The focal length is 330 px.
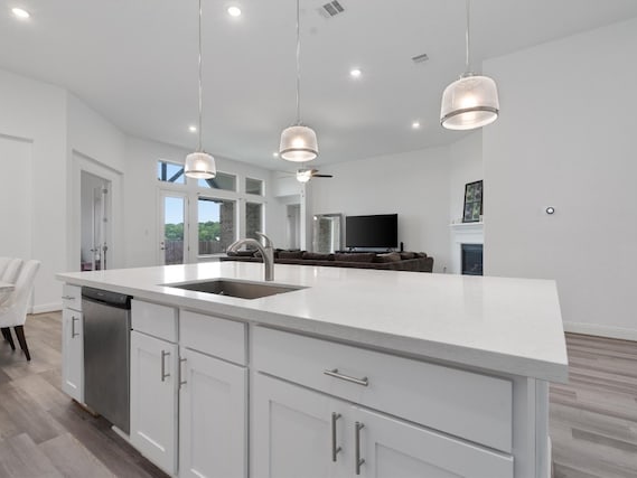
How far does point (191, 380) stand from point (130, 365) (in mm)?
509

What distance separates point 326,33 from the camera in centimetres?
340

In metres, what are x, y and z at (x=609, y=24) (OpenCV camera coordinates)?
(2.94, -2.17, 3.30)

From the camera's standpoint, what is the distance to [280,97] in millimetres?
4974

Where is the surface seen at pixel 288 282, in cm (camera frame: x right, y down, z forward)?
(-15, 23, 170)

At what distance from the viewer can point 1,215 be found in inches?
167

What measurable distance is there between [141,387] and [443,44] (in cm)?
412

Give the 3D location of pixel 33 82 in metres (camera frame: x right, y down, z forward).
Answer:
(-3.79, -2.08, 4.41)

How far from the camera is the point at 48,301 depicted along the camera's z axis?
4578 millimetres

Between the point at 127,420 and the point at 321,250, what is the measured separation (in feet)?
25.6

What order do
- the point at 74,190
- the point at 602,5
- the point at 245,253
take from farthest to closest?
1. the point at 245,253
2. the point at 74,190
3. the point at 602,5

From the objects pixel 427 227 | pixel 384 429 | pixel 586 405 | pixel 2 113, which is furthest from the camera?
pixel 427 227

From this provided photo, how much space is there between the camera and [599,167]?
11.0ft

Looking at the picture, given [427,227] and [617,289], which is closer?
[617,289]

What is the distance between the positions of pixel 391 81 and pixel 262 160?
503 centimetres

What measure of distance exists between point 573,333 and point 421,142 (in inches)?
193

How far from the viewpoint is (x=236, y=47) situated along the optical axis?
3673 millimetres

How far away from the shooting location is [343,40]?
3.53 metres

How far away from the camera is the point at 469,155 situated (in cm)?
655

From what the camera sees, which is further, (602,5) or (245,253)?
(245,253)

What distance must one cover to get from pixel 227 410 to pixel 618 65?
15.1 feet

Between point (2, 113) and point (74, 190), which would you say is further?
point (74, 190)

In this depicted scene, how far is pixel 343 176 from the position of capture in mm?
9057
